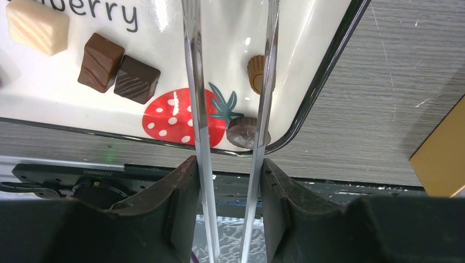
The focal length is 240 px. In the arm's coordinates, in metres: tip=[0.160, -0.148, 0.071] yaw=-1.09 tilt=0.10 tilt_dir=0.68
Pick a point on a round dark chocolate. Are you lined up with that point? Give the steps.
Round dark chocolate: pixel (241, 130)
Spot straight below the gripper: (230, 104)
Error right in the picture ≈ 0.009 m
Error up in the picture ≈ -0.014 m
Picture right, in the arm's axes = (cos(yaw), sin(yaw)) = (cos(-1.09), sin(-1.09)) = (0.462, -0.887)
Picture up, in the arm's axes = (-sin(yaw), cos(yaw)) = (0.887, 0.462)
Move = error right * picture right + error up * picture up = 0.009 * (0.462, -0.887) + (-0.014) * (0.887, 0.462) = (-0.008, -0.014) m
Target = tip + move = (0.160, -0.148) + (-0.008, -0.014) = (0.152, -0.162) m
Length of the move = sqrt((-0.008)^2 + (-0.014)^2) = 0.016 m
Lined up (within 0.02 m)? 0.016 < 0.02, so yes
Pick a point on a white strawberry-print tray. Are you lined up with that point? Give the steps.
White strawberry-print tray: pixel (44, 98)
Spot straight below the gripper: (230, 104)
Error right in the picture ≈ -0.156 m
Error up in the picture ≈ 0.002 m
Picture right, in the arm's axes = (cos(yaw), sin(yaw)) = (cos(-1.09), sin(-1.09)) = (0.462, -0.887)
Picture up, in the arm's axes = (-sin(yaw), cos(yaw)) = (0.887, 0.462)
Move = error right * picture right + error up * picture up = -0.156 * (0.462, -0.887) + 0.002 * (0.887, 0.462) = (-0.070, 0.139) m
Target = tip + move = (0.160, -0.148) + (-0.070, 0.139) = (0.090, -0.009) m
Length of the move = sqrt((-0.070)^2 + 0.139^2) = 0.156 m
Lined up (within 0.02 m)? 0.156 >= 0.02, so no
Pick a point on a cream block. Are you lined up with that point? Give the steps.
Cream block: pixel (38, 23)
Spot straight below the gripper: (230, 104)
Error right in the picture ≈ -0.111 m
Error up in the picture ≈ 0.068 m
Picture right, in the arm's axes = (cos(yaw), sin(yaw)) = (cos(-1.09), sin(-1.09)) = (0.462, -0.887)
Picture up, in the arm's axes = (-sin(yaw), cos(yaw)) = (0.887, 0.462)
Move = error right * picture right + error up * picture up = -0.111 * (0.462, -0.887) + 0.068 * (0.887, 0.462) = (0.009, 0.130) m
Target = tip + move = (0.160, -0.148) + (0.009, 0.130) = (0.169, -0.018) m
Length of the move = sqrt(0.009^2 + 0.130^2) = 0.130 m
Lined up (within 0.02 m)? 0.130 >= 0.02, so no
